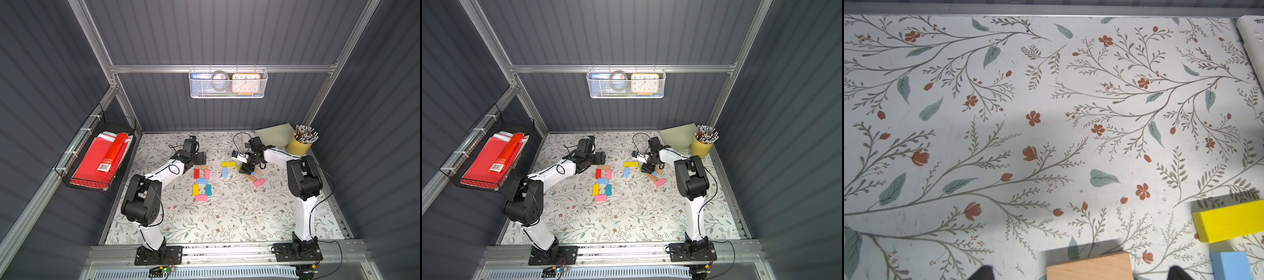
Current distance from fingertips to the tan block @ (x=1089, y=275)? Around 0.093m to the tan block @ (x=1089, y=275).
